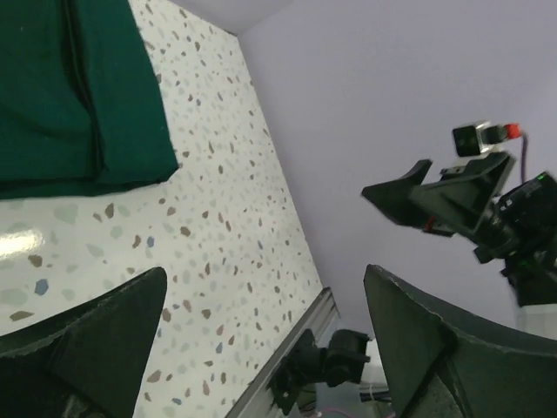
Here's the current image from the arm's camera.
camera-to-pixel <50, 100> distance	32.7 centimeters
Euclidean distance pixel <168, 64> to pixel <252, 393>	57.9 centimeters
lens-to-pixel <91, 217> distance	38.8 centimeters
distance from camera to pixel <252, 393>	54.7 centimeters
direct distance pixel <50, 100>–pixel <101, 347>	32.9 centimeters
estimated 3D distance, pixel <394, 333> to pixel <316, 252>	83.8 centimeters
